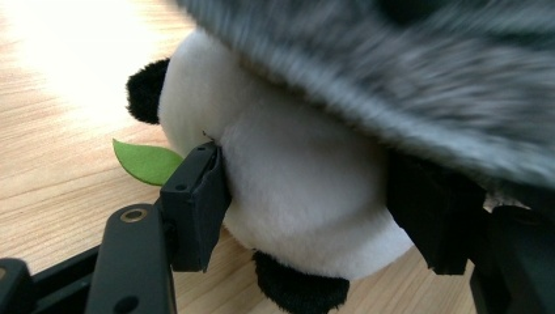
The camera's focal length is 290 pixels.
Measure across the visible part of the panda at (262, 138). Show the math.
Physical size: about 10.3 cm
Endpoints: (188, 36), (364, 276)
Apparent size = sqrt((364 - 188)^2 + (276 - 36)^2) = 298 px
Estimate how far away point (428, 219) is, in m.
0.072
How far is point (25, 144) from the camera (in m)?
0.152
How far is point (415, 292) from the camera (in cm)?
16.7
